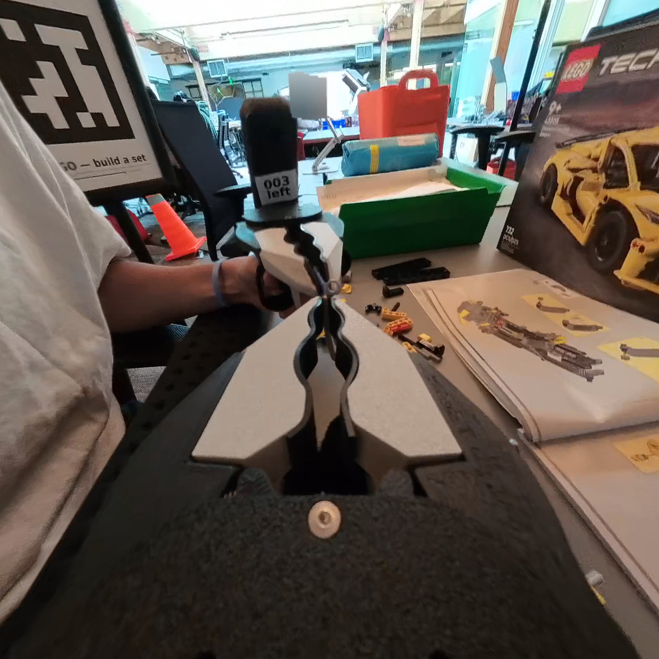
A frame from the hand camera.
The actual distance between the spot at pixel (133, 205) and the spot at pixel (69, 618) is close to 171.6 inches.
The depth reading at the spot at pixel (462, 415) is 2.9 inches.
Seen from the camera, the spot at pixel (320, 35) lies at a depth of 190.4 inches.
